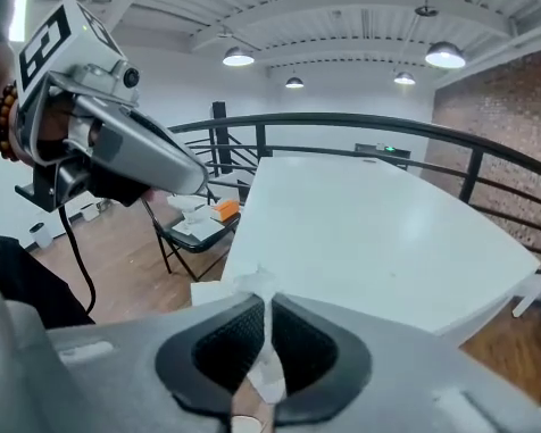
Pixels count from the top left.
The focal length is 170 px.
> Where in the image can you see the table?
382,235
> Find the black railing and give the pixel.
382,126
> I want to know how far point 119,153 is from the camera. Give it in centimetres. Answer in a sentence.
From the lens, point 119,153 is about 8.6 centimeters away.
